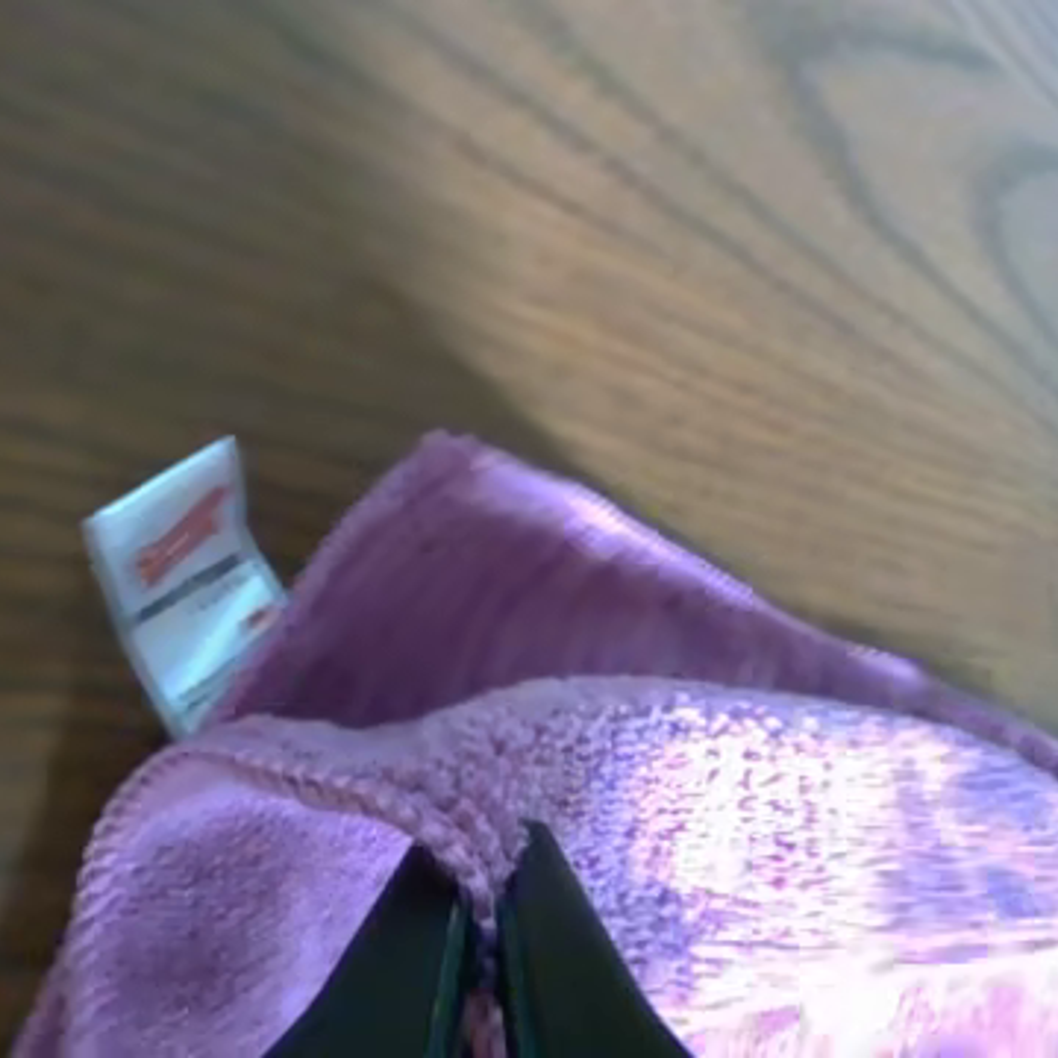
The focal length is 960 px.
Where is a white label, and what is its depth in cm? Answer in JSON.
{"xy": [183, 577], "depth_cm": 13.0}
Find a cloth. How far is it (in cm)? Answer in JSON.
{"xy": [765, 824], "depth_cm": 17.9}
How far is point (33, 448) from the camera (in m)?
0.119
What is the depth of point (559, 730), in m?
0.149
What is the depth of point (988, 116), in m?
0.265
